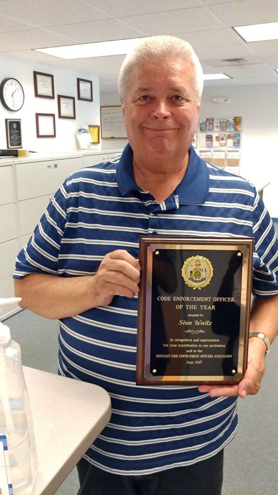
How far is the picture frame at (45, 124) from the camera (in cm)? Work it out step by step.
Endpoints: (45, 113), (45, 138)
Actual size ≈ 30.6 cm
Size in pixels = 138 - 113 = 25 px
Focal length ≈ 420 px
Depth = focal length * actual size / size in pixels = 420 * 30.6 / 25 = 514.1 cm
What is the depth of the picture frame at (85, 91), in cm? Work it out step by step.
Endpoints: (84, 79), (85, 101)
Actual size ≈ 31.3 cm
Size in pixels = sqrt((85 - 84)^2 + (101 - 79)^2) = 22 px
Depth = focal length * actual size / size in pixels = 420 * 31.3 / 22 = 597.5 cm
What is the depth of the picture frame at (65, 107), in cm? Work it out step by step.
Endpoints: (66, 95), (66, 119)
Actual size ≈ 30.4 cm
Size in pixels = 119 - 95 = 24 px
Depth = focal length * actual size / size in pixels = 420 * 30.4 / 24 = 532.0 cm
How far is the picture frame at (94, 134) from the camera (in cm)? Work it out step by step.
Endpoints: (94, 125), (94, 144)
Actual size ≈ 28.7 cm
Size in pixels = 144 - 125 = 19 px
Depth = focal length * actual size / size in pixels = 420 * 28.7 / 19 = 634.4 cm
